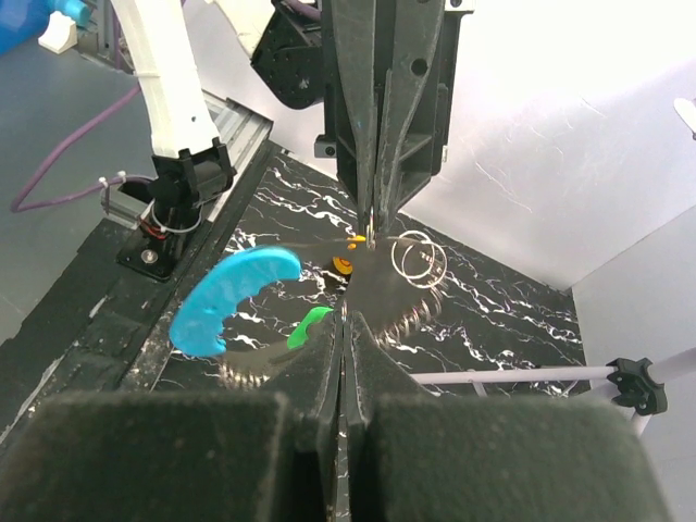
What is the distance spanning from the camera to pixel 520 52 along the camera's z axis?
0.64 m

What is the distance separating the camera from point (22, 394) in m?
0.42

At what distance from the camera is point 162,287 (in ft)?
1.81

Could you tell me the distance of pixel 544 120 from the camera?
703 mm

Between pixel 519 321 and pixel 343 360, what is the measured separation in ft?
2.59

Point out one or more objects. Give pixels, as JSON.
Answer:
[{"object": "keyring", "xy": [419, 259]}, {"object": "blue tag", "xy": [234, 296]}]

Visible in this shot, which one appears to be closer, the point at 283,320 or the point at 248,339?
the point at 248,339

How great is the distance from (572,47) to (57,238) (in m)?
0.75

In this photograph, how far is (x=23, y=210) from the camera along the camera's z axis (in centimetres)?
52.6

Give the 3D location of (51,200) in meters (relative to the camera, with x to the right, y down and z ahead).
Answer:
(-0.385, -0.084, 0.547)

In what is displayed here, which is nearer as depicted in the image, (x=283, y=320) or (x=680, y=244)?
(x=283, y=320)

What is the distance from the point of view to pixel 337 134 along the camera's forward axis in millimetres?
228

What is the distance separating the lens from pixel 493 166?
78.5 cm

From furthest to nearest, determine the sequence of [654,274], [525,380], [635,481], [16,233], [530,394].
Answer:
[654,274]
[530,394]
[16,233]
[525,380]
[635,481]

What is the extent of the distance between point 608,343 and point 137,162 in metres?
0.89

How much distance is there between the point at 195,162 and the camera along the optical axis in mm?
495

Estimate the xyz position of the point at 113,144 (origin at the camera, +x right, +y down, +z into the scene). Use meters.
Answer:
(-0.355, -0.183, 0.639)

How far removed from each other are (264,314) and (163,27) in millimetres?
354
